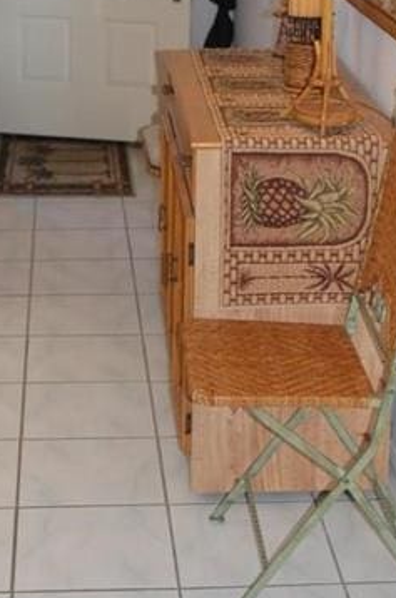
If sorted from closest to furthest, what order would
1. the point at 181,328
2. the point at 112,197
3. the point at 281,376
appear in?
the point at 281,376 → the point at 181,328 → the point at 112,197

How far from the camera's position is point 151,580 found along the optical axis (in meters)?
2.95

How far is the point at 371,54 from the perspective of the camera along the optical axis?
3440 mm

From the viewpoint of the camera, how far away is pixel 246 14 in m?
5.64

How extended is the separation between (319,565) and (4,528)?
720mm

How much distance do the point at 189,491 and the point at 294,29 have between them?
1.18 metres

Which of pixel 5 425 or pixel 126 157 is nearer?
pixel 5 425

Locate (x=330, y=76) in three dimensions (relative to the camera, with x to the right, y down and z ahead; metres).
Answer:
(0.31, -0.52, 3.12)

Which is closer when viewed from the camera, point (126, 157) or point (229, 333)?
point (229, 333)

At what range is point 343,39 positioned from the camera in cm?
379

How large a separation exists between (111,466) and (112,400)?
0.37 meters

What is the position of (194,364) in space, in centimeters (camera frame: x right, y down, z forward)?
(-1, 14, 291)

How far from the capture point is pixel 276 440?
9.99 feet

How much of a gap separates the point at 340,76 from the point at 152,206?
1.75 metres

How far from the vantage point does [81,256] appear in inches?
188

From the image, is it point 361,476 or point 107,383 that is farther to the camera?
point 107,383

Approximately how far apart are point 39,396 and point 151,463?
1.57 ft

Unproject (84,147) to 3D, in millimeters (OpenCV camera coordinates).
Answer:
(-517, -686, 6048)

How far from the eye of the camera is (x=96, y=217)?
5142 millimetres

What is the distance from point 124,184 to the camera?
18.2 ft

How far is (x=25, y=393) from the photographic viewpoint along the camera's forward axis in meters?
3.76

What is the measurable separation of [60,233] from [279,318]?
1.97m

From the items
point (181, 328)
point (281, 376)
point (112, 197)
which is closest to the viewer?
point (281, 376)
